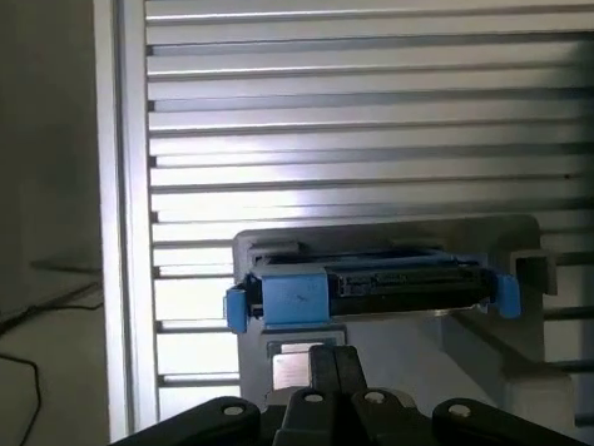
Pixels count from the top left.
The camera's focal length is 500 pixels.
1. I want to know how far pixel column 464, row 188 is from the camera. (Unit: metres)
Approx. 0.350 metres
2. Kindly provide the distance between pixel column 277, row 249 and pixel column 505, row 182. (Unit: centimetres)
Approx. 17.1 centimetres
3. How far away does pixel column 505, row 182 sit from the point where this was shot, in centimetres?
Approx. 34.9 centimetres
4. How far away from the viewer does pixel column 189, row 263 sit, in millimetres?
Approx. 355 millimetres
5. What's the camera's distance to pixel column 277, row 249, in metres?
Approx. 0.315 metres
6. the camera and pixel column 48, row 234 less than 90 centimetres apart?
No
